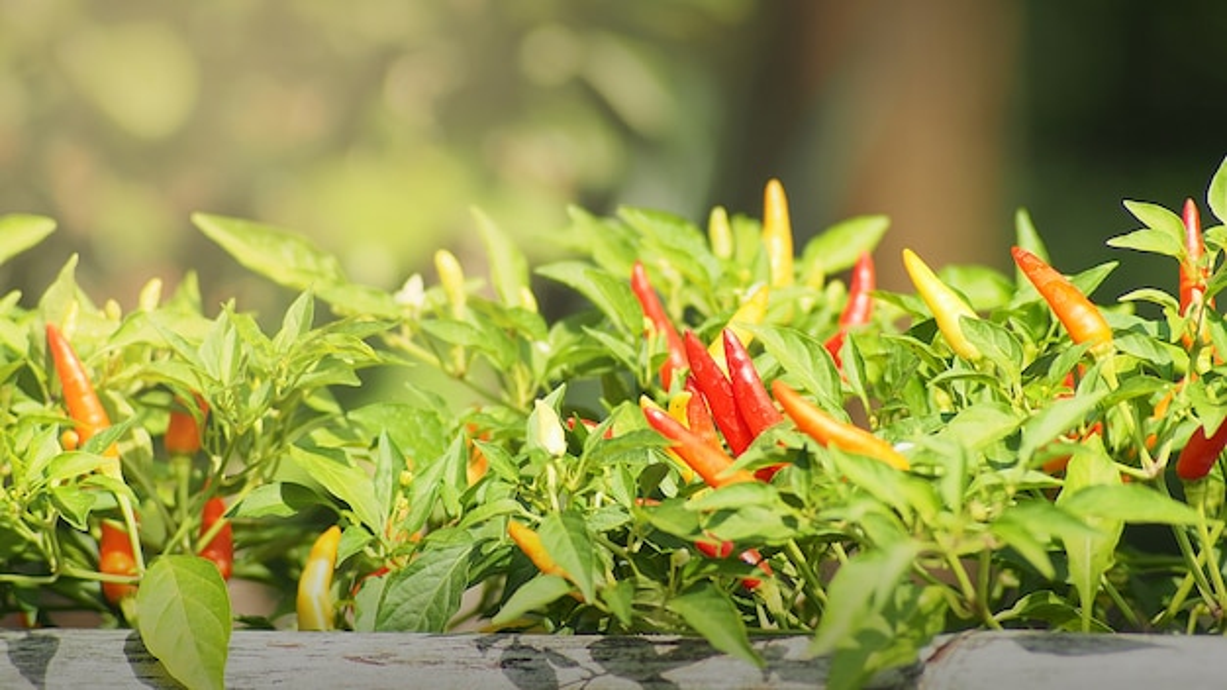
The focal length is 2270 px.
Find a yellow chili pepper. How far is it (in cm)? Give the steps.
Location: (777, 234)
Edge pixels: (773, 179), (781, 287)
Apparent span = √((781 - 773)² + (287 - 179)²) = 108 px
Physical span ≈ 4.5 cm
Depth = focal length · physical span / apparent span = 2270 · 4.5 / 108 = 94.6 cm
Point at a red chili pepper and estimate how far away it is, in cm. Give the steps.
Location: (1192, 271)
Edge pixels: (1190, 198), (1192, 345)
Apparent span = √((1192 - 1190)² + (345 - 198)²) = 147 px
Physical span ≈ 4.8 cm
Depth = focal length · physical span / apparent span = 2270 · 4.8 / 147 = 74.1 cm
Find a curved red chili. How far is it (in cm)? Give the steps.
Location: (718, 394)
Edge pixels: (687, 332), (743, 449)
Apparent span = √((743 - 687)² + (449 - 332)²) = 130 px
Physical span ≈ 4.2 cm
Depth = focal length · physical span / apparent span = 2270 · 4.2 / 130 = 73.3 cm
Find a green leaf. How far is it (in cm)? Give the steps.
Location: (1106, 528)
Edge pixels: (1088, 630), (1090, 440)
Apparent span = √((1090 - 1088)² + (630 - 440)²) = 190 px
Physical span ≈ 5.7 cm
Depth = focal length · physical span / apparent span = 2270 · 5.7 / 190 = 68.1 cm
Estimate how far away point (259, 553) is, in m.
0.872
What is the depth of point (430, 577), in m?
0.716
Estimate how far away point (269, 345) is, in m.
0.770
